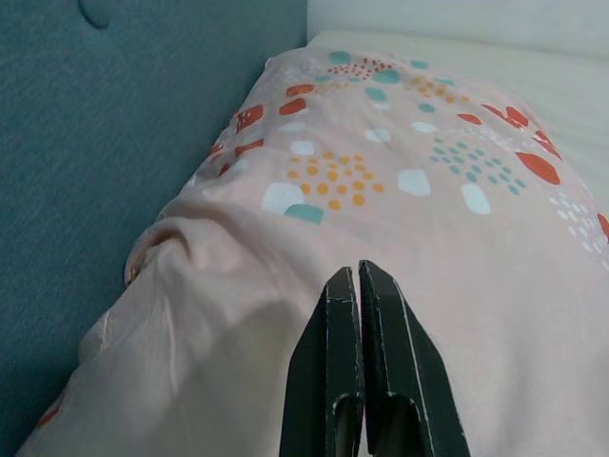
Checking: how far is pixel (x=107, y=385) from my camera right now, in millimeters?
177
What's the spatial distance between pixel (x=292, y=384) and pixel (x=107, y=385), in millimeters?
146
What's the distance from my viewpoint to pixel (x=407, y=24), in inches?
33.4
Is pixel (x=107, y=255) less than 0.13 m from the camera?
No
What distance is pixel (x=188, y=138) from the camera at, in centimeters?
33.3
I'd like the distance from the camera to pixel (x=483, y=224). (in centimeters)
21.1
